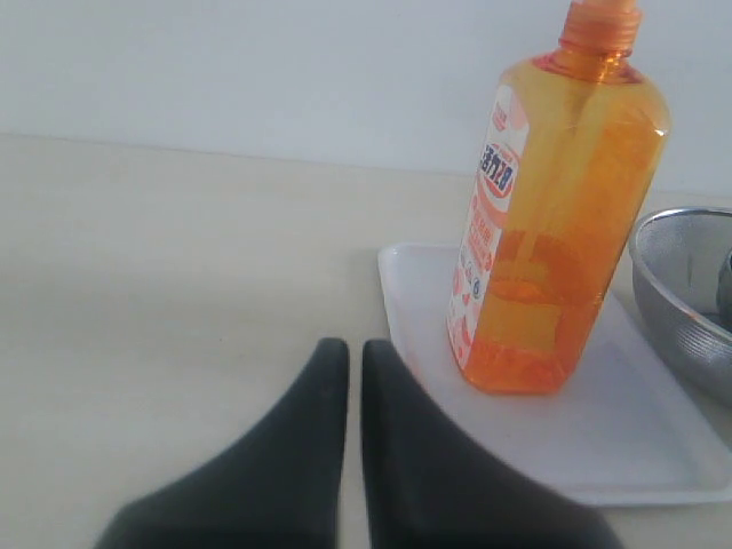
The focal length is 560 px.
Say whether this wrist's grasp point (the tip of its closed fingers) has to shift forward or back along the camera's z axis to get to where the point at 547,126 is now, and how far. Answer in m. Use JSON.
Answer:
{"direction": "forward", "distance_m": 0.148}

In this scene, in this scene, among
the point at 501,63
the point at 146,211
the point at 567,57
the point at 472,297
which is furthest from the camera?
the point at 501,63

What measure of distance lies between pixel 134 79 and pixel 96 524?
46.0 centimetres

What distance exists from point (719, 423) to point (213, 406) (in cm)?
32.1

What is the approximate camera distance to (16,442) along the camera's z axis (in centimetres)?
30.4

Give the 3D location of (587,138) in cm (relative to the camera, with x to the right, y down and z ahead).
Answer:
(10.7, -5.2, 27.0)

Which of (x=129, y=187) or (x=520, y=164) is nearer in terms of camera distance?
(x=520, y=164)

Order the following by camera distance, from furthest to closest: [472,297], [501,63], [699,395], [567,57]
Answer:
[501,63], [699,395], [472,297], [567,57]

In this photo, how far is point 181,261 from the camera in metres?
0.46

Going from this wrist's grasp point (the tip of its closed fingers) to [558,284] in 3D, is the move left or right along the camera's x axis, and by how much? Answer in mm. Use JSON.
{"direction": "right", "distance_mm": 109}

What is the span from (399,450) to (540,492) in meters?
0.02

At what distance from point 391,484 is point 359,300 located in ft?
1.20

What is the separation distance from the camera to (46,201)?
1.675 feet

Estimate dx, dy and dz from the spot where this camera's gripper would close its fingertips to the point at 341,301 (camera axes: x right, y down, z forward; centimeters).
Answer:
(-1.9, 0.9, 31.4)

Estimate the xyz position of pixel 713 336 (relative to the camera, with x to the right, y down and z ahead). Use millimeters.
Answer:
(209, 53, 340)

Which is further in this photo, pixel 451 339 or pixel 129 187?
pixel 129 187

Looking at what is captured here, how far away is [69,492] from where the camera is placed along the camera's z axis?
0.931ft

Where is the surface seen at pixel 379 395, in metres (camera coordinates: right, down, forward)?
(0.003, 0.025, 0.096)

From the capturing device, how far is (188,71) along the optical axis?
591 mm

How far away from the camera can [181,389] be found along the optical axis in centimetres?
34.5

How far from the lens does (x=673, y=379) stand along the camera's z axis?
1.297 feet

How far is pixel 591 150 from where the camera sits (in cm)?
27.3

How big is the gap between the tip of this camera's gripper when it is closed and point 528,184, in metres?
0.20

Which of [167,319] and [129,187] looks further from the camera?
[129,187]

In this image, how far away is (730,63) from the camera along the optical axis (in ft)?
2.00

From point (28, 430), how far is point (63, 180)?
308 millimetres

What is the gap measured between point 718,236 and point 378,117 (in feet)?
1.14
